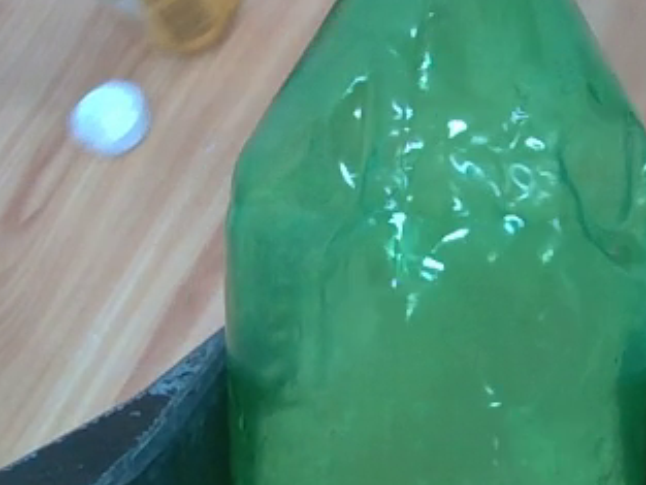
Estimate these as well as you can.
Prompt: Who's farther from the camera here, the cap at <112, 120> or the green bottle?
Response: The cap

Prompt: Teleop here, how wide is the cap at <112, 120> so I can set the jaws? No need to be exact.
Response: Roughly 34mm

